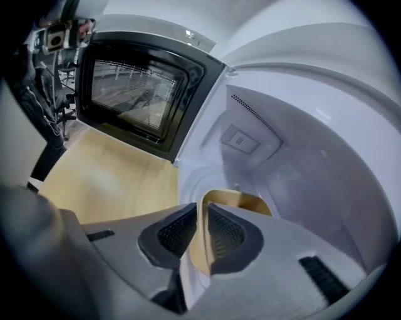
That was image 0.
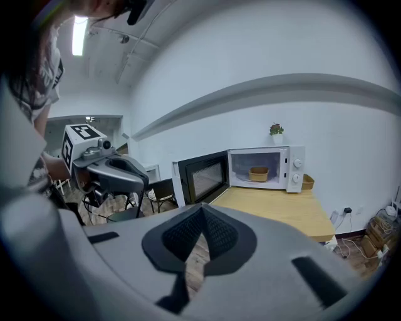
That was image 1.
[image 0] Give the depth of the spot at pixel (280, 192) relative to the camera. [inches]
It's 9.1 inches away.

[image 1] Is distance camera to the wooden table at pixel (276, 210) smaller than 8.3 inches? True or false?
False.

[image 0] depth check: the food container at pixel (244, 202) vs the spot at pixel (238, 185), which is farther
That would be the spot at pixel (238, 185).

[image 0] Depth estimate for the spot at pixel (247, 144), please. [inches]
10.4 inches.

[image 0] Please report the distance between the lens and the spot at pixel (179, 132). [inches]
I'd estimate 7.7 inches.

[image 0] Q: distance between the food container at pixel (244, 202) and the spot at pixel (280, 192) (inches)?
About 6.4 inches apart.

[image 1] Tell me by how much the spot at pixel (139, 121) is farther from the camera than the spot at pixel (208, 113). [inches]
It's 33.9 inches deeper.

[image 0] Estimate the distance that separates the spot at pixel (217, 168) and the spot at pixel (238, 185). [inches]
I'd say 3.2 inches.

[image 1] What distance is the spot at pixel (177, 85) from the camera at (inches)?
Around 39.6 inches.

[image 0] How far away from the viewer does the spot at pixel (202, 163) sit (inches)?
It's 9.8 inches away.

